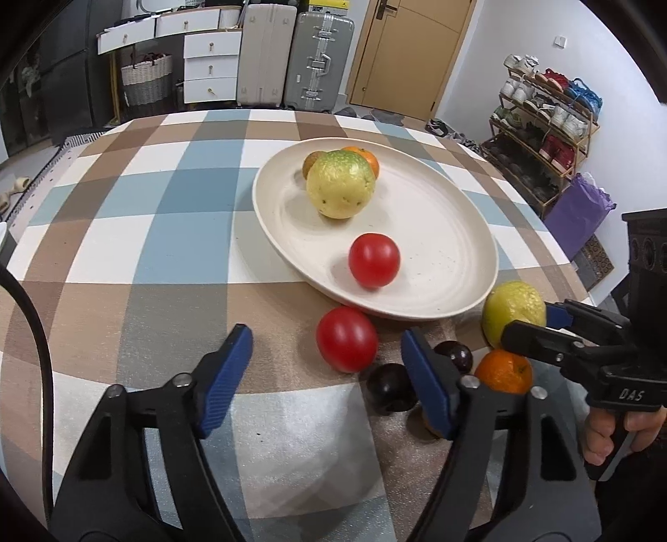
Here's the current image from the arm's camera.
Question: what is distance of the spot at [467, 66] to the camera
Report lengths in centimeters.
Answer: 136.8 centimeters

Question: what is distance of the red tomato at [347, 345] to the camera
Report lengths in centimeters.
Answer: 10.7 centimeters

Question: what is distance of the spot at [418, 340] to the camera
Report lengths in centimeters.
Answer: 9.5 centimeters

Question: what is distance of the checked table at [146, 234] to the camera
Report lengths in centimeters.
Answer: 14.3 centimeters

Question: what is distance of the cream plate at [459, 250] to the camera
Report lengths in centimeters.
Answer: 19.3 centimeters

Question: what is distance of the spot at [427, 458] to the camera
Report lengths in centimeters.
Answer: 9.1 centimeters

